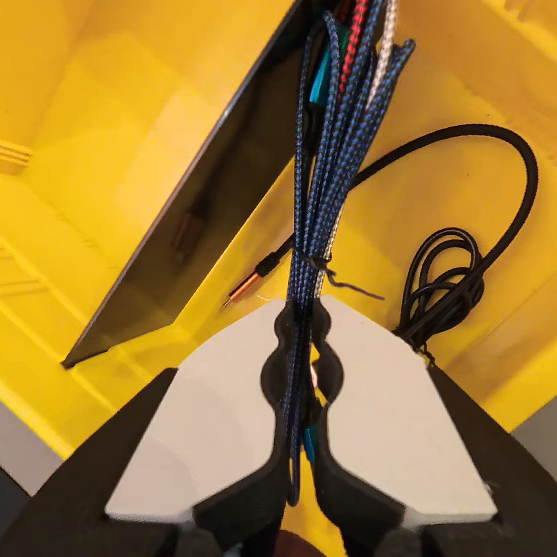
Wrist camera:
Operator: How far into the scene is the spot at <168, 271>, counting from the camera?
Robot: 17.4 cm.
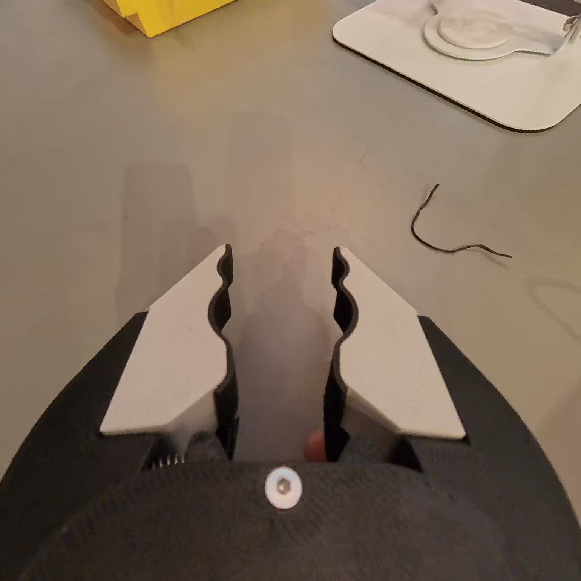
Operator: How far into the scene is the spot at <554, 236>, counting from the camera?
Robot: 19.0 cm.
